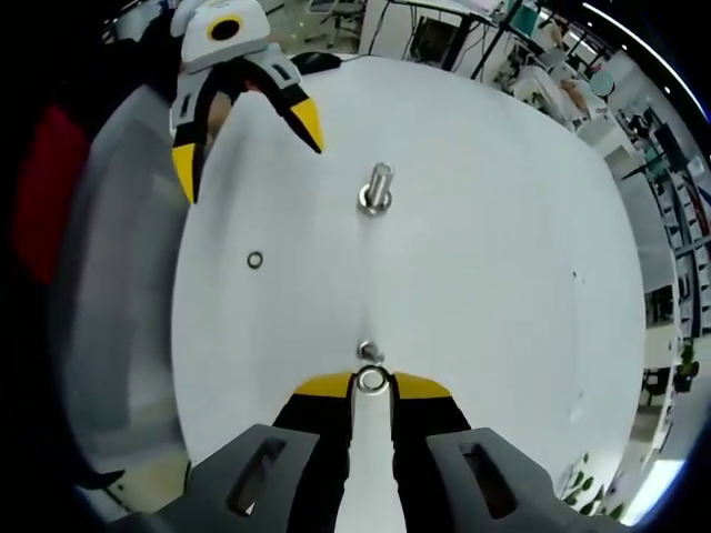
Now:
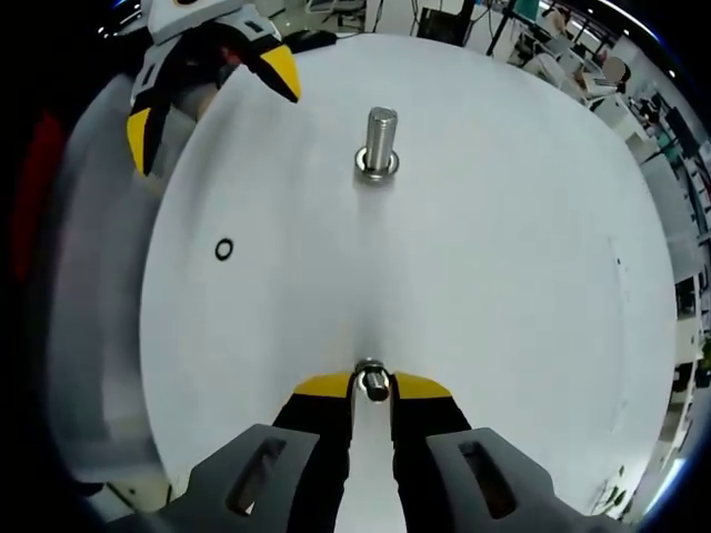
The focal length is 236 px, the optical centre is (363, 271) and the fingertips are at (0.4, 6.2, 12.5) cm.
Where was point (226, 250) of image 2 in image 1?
[256, 261]
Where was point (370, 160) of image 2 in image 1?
[370, 197]
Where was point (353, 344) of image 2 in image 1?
[354, 347]
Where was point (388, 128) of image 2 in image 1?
[386, 180]
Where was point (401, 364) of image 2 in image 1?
[397, 364]
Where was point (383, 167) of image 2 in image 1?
[380, 203]
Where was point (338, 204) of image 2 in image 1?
[345, 230]
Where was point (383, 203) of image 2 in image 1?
[379, 230]
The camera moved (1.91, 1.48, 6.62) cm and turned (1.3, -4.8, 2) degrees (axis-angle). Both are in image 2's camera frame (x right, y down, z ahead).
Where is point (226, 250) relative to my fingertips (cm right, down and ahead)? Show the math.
Match in image 1: (256, 261)
Lens distortion: too large to triangulate
Depth by eye ≈ 16.9 cm
Right of the camera ≈ -11.3 cm
Down from the camera ≈ -1.7 cm
Offset = (right, down, depth) - fingertips = (-11.3, -1.7, 16.9) - (0.4, 6.2, 12.5) = (-11.7, -7.9, 4.4) cm
Between the fingers? no
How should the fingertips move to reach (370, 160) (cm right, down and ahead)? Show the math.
Match in image 1: (370, 197)
Lens distortion: too large to triangulate
Depth by eye ≈ 16.7 cm
Right of the camera ≈ 0.5 cm
Down from the camera ≈ -8.5 cm
Offset = (right, down, depth) - fingertips = (0.5, -8.5, 16.7) - (0.4, 6.2, 12.5) = (0.1, -14.7, 4.2) cm
Between the fingers? no
